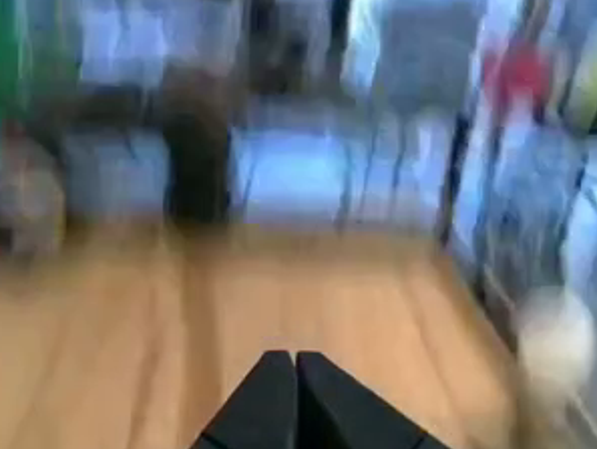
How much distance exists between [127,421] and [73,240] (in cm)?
42.9

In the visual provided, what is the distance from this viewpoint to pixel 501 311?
898 millimetres

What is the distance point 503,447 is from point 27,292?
58.1 cm

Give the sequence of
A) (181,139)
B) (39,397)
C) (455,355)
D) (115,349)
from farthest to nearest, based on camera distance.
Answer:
(181,139) → (455,355) → (115,349) → (39,397)

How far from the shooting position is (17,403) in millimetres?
605

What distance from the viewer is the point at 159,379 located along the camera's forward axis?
2.215 feet

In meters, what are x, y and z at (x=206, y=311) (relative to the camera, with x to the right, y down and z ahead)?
(-0.119, 0.110, 0.817)

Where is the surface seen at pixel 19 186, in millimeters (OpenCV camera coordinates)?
(-404, -55, 912)

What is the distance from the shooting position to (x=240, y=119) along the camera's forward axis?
101.4 centimetres

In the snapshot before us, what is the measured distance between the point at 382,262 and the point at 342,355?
285mm

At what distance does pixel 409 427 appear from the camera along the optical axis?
0.075 meters

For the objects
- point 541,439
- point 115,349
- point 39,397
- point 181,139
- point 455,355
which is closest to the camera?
point 541,439

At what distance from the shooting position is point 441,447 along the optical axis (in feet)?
0.229

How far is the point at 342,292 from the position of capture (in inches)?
35.88

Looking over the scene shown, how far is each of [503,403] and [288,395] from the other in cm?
68.8

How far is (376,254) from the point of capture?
3.447ft

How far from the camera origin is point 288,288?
0.904 metres

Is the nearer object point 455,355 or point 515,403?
point 515,403

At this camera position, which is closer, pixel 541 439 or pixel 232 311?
pixel 541 439

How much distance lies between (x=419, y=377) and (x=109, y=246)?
49.0 cm

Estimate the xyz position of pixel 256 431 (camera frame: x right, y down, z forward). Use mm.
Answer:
(-5, 24, 73)

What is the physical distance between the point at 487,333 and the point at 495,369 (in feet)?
0.283
